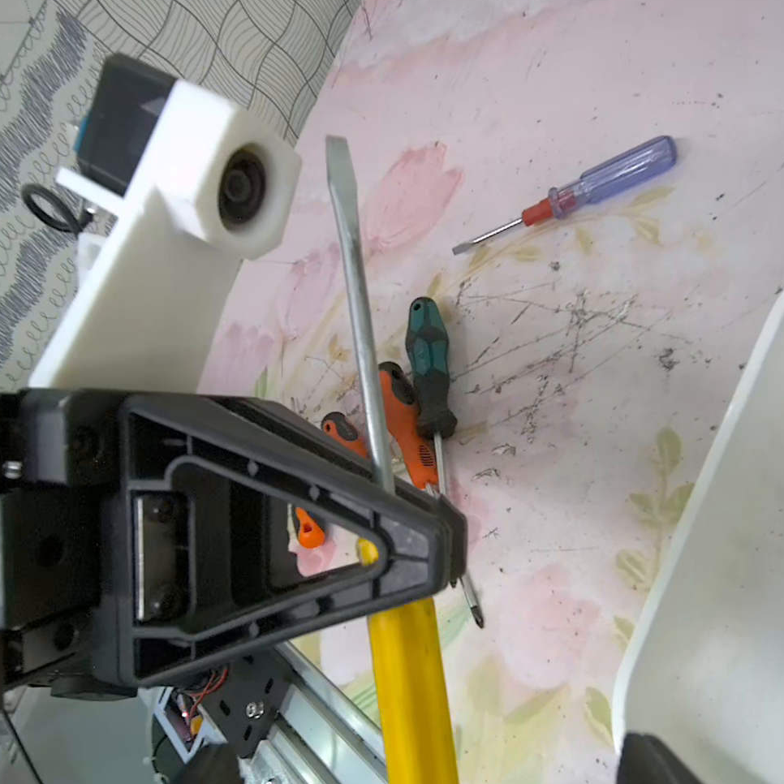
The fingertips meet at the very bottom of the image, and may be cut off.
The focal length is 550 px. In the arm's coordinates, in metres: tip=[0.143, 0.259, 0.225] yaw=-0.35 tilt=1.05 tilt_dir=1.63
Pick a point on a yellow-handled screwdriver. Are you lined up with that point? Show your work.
Yellow-handled screwdriver: pixel (406, 642)
Spot straight below the gripper: (689, 757)
Gap right in the image: about -0.017 m
Gap up in the image: about 0.024 m
Image right, in the arm's axes = (cos(yaw), sin(yaw)) = (cos(-0.35), sin(-0.35)) = (0.939, -0.343)
Image up, in the arm's axes = (-sin(yaw), cos(yaw)) = (0.343, 0.939)
Move = gap right * image right + gap up * image up = -0.017 * (0.939, -0.343) + 0.024 * (0.343, 0.939) = (-0.008, 0.028) m
Goal = tip + move = (0.143, 0.259) + (-0.008, 0.028) = (0.135, 0.287) m
Length of the move = sqrt((-0.008)^2 + 0.028^2) = 0.029 m
Lined up (within 0.02 m)? 0.029 >= 0.02, so no
